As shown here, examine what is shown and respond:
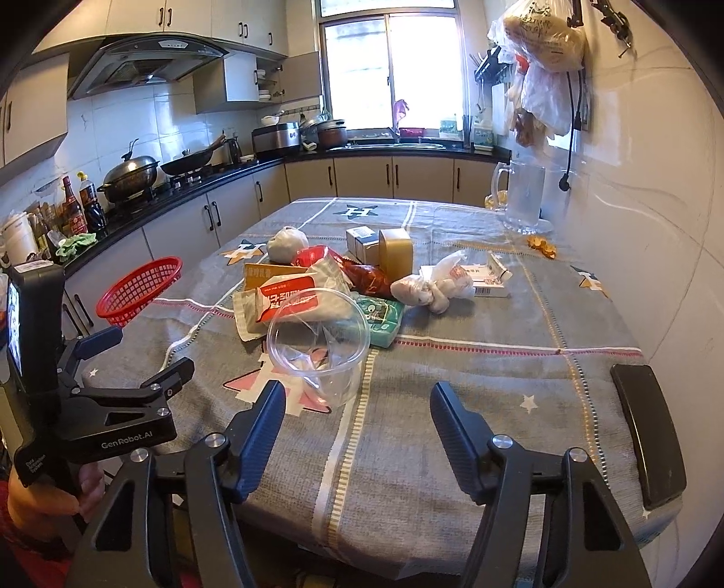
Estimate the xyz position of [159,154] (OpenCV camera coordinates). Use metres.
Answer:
(-1.196, -0.957, 1.157)

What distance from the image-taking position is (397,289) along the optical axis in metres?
0.276

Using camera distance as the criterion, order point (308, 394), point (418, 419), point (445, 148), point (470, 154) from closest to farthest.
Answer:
point (418, 419), point (308, 394), point (470, 154), point (445, 148)

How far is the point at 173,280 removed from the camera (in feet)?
1.325

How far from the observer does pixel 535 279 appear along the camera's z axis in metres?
0.347

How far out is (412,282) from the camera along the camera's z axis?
27.1 centimetres

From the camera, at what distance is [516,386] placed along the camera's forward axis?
205 millimetres

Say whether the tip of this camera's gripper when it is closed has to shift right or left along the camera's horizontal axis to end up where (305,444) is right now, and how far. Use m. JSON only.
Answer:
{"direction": "left", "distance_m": 0.038}

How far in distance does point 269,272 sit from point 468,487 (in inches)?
11.13

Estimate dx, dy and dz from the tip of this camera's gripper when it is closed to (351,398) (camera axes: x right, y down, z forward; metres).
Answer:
(-0.006, 0.033, 0.087)

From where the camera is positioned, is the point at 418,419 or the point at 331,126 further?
the point at 331,126

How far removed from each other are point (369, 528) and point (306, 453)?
0.226ft

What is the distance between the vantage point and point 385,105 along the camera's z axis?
1.725 metres

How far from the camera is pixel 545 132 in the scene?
703 millimetres

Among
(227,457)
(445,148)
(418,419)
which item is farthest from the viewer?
(445,148)

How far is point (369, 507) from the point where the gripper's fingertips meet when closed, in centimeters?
8.6

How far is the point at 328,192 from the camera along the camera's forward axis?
1691 mm

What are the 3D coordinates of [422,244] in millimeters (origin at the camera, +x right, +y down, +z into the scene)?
(109, -113, 446)

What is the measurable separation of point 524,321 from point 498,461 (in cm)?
26.3

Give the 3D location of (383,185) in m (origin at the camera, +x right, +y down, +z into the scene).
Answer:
(0.158, -0.779, 1.573)

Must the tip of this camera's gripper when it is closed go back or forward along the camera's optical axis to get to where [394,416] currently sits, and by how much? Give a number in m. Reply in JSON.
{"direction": "forward", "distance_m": 0.070}

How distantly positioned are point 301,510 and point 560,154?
3.470ft

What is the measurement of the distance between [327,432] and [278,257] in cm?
28.6

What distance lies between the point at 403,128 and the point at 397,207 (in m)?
1.565

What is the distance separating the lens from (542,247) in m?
0.417

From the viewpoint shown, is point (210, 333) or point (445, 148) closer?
point (210, 333)

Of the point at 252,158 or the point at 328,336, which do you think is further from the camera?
the point at 252,158
